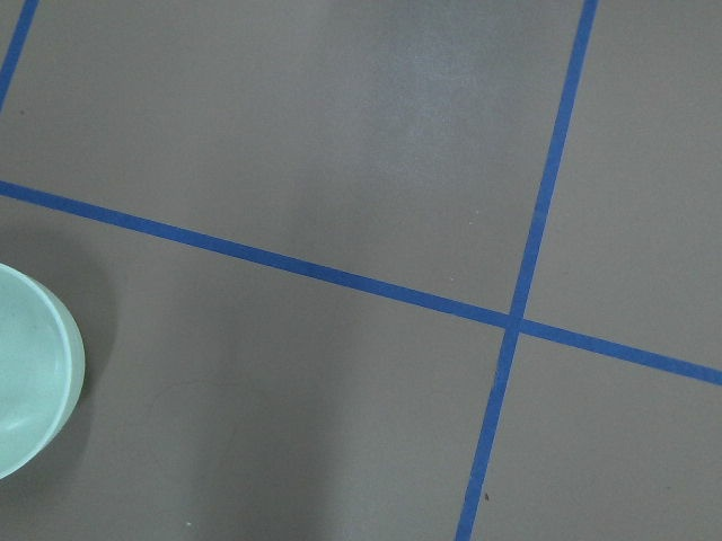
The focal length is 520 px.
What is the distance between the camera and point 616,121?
1.234 feet

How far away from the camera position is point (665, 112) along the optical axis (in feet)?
1.24

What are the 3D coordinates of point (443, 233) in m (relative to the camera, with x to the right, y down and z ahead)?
(0.059, -0.025, 0.369)

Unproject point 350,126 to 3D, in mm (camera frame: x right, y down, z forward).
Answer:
(-8, -102, 375)

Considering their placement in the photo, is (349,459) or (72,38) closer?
(349,459)

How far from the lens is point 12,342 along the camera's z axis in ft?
1.17

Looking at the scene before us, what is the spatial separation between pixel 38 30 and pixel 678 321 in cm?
50.7

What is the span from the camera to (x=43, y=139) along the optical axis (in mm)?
374

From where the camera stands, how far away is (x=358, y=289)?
366 millimetres

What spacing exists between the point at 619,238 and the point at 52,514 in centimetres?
43.7

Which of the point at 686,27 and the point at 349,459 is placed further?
the point at 686,27

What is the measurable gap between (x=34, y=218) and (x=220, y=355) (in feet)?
0.55

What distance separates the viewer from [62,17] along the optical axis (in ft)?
1.25

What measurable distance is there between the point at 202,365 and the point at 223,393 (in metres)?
0.03

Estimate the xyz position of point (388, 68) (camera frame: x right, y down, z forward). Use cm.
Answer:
(2.0, -14.6, 37.9)

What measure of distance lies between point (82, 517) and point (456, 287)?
0.30 m

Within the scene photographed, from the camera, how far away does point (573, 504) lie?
354 millimetres

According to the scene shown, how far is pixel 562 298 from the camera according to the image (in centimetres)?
36.6

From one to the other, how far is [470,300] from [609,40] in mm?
218

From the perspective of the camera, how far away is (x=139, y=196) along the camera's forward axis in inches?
14.60
